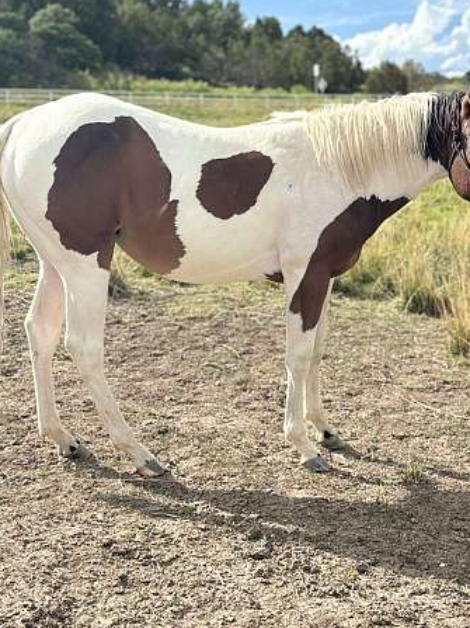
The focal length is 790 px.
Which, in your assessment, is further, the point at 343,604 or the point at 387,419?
the point at 387,419

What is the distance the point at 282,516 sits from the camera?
4201mm

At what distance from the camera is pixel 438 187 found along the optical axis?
18.0m

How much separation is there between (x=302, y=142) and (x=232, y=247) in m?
0.74

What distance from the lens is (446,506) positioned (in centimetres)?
428

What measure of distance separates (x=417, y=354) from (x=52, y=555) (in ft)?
13.2

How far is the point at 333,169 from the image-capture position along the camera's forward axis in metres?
4.64

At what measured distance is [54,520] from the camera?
4.16m

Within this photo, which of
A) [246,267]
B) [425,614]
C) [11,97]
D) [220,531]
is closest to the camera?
[425,614]

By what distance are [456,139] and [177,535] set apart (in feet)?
8.67

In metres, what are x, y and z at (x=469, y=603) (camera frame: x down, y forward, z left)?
(1.28, 3.34, -1.04)

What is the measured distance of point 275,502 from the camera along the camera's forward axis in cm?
436

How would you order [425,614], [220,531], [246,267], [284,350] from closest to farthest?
[425,614]
[220,531]
[246,267]
[284,350]

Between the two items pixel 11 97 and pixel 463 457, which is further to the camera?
pixel 11 97

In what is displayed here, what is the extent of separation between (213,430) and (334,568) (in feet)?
5.84

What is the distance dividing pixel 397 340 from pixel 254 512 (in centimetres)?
344

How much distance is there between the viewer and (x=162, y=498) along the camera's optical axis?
14.5 ft

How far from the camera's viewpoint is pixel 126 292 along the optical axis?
871 centimetres

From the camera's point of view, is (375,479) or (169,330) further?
(169,330)

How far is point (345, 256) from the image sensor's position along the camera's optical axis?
4762mm

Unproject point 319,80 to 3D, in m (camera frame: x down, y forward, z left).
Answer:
(-18.62, 66.12, -6.88)

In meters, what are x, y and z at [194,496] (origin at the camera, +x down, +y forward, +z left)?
(1.03, 4.42, 0.23)

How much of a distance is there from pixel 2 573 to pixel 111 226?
6.38 feet
